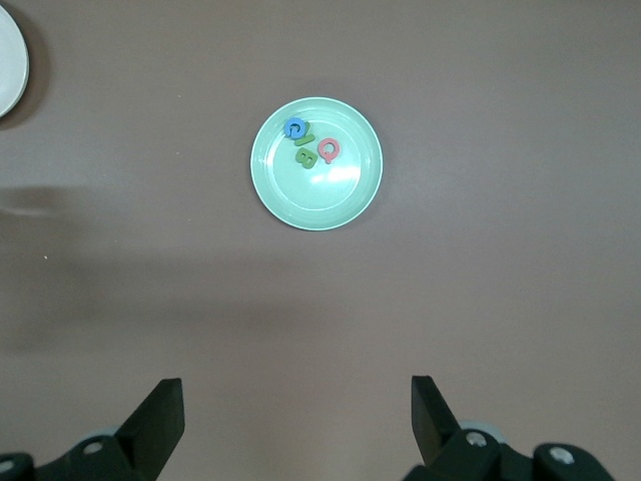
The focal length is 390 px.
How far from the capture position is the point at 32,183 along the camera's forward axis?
608 mm

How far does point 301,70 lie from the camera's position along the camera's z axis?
59.3 centimetres

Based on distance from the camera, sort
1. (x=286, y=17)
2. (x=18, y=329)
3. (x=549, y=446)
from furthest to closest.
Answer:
(x=18, y=329)
(x=286, y=17)
(x=549, y=446)

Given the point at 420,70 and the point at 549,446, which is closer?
the point at 549,446

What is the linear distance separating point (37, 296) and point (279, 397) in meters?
0.427

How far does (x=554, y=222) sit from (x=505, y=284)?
12.3 centimetres

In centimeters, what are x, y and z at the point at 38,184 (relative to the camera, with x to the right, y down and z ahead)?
(-45.0, -9.1, 60.8)

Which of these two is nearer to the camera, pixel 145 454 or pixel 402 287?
pixel 145 454

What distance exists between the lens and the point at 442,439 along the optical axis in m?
0.113

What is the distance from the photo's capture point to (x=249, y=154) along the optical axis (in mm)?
604

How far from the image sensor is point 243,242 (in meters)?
0.615

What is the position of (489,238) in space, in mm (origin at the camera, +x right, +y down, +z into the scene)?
(264, -5, 613)

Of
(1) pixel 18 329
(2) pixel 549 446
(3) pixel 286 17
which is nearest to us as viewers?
(2) pixel 549 446

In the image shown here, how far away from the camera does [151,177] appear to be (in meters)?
0.607

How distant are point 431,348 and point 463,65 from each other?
17.59 inches

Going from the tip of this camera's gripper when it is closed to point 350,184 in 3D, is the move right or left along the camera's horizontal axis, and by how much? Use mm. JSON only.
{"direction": "right", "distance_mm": 53}

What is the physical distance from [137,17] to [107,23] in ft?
0.155

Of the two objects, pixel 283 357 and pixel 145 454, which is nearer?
pixel 145 454

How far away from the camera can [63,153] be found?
23.75 inches

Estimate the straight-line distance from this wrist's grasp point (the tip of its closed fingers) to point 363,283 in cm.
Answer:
46.2

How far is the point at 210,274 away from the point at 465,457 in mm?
565

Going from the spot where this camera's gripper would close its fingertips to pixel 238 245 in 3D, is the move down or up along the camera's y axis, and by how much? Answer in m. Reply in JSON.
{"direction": "up", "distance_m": 0.055}

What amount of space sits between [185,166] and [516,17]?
55.7cm

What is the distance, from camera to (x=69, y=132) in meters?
0.601

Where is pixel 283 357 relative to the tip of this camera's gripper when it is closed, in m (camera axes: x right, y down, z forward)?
(-0.053, 0.128, 0.467)

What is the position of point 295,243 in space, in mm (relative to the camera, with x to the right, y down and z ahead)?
(-43, 1, 615)

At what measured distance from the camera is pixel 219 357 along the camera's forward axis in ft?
2.069
